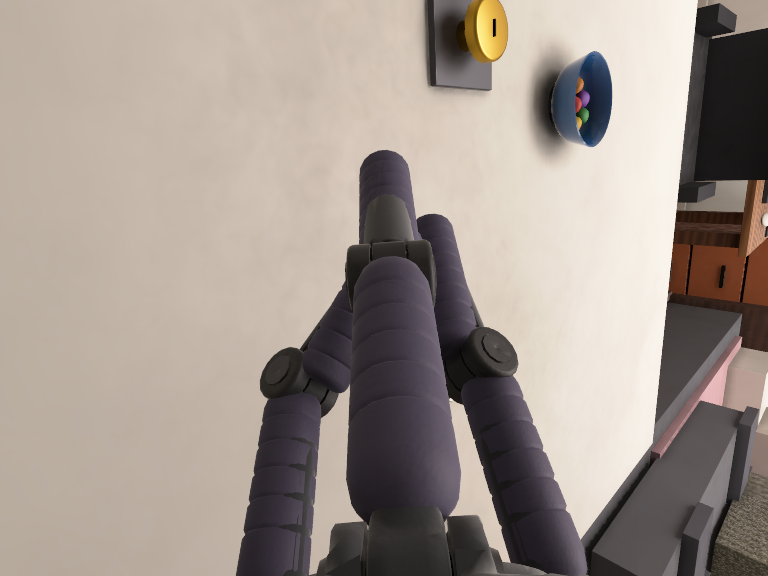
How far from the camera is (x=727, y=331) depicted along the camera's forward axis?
2.313 meters

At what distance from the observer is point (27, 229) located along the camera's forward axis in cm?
25.9

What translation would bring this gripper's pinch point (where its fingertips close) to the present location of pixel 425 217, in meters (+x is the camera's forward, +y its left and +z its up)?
(0.006, -0.011, 0.007)

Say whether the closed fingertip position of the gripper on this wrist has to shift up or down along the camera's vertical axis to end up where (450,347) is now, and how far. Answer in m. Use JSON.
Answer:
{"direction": "down", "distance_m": 0.029}

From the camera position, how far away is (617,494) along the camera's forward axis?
1403mm

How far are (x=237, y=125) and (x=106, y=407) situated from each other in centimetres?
21.2

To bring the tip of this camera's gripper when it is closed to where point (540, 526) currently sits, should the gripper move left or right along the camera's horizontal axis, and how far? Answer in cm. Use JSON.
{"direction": "right", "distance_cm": 2.7}

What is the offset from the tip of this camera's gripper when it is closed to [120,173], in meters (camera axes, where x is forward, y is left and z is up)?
(0.155, 0.166, 0.057)

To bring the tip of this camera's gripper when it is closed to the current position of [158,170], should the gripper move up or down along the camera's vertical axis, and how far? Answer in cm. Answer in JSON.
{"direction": "up", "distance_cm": 6.2}

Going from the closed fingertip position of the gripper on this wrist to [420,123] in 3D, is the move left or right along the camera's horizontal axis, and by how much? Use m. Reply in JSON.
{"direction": "right", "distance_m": 0.035}

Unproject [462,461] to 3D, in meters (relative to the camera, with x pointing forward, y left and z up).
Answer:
(0.612, -0.104, -0.231)

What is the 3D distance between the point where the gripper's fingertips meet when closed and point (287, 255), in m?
0.260

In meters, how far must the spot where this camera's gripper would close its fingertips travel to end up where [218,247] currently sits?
0.240

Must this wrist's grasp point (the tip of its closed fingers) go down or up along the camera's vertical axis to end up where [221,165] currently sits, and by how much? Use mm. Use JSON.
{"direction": "up", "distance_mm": 73}

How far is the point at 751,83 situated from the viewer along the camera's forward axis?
154.2 cm

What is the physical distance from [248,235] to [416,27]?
0.865ft

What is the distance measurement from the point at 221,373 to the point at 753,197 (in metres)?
2.210

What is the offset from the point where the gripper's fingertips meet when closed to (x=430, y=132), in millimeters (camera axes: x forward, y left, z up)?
(343, -46, 146)

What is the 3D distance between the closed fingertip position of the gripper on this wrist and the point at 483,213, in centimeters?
45.2

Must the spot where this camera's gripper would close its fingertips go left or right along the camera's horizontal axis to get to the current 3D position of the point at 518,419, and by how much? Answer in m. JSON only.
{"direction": "right", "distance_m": 0.027}
